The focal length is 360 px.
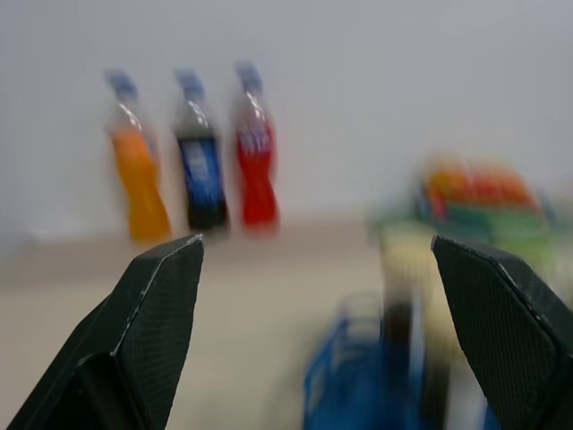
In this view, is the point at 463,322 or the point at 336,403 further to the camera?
the point at 336,403

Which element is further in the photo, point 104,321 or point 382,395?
point 382,395

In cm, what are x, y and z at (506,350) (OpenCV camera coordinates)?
(4.3, 2.7, 7.0)

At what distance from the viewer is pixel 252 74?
1.762ft

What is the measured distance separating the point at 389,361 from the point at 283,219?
16.41 inches

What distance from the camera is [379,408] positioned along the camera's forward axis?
201 mm

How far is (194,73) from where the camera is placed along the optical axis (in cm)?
53.3

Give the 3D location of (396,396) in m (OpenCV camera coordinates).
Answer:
(0.064, 0.106, 0.208)

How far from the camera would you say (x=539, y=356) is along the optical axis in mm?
61

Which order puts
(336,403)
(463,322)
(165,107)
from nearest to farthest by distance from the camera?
(463,322)
(336,403)
(165,107)

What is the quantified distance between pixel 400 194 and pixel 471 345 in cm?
58.1

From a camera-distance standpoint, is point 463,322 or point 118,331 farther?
point 463,322

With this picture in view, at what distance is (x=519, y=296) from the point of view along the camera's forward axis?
0.07 meters

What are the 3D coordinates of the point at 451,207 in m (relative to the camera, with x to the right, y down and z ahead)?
(0.245, -0.014, 0.528)

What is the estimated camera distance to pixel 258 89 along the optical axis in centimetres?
53.6

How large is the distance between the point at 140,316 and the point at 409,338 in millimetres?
189

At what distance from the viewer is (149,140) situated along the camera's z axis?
1.722 ft

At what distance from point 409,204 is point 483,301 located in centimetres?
59.6

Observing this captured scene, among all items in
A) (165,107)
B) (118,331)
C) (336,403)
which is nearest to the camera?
(118,331)

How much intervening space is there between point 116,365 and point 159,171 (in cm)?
53.1

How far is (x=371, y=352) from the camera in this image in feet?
0.79

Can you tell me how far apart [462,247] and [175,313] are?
7.0 centimetres

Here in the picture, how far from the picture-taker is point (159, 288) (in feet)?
0.24
